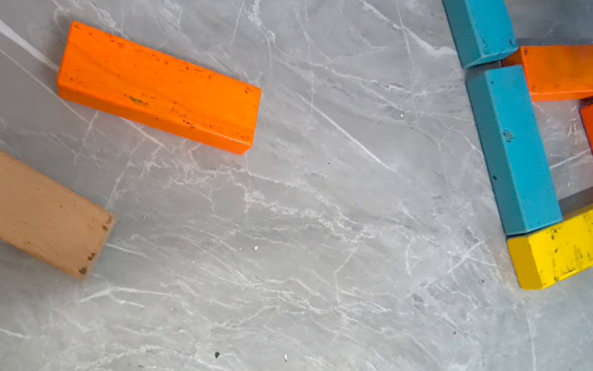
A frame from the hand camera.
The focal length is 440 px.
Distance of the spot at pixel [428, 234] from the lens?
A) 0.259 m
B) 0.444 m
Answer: A) 0.259 m
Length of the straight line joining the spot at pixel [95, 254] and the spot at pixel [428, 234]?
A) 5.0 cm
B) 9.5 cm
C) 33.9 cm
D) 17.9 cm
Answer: D) 17.9 cm
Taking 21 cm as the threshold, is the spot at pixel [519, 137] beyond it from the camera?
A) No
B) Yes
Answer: B) Yes
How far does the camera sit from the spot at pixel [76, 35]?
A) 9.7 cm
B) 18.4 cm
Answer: B) 18.4 cm
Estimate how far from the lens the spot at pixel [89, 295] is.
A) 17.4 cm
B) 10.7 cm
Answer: A) 17.4 cm
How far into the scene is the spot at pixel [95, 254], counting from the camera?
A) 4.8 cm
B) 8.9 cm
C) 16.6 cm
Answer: C) 16.6 cm
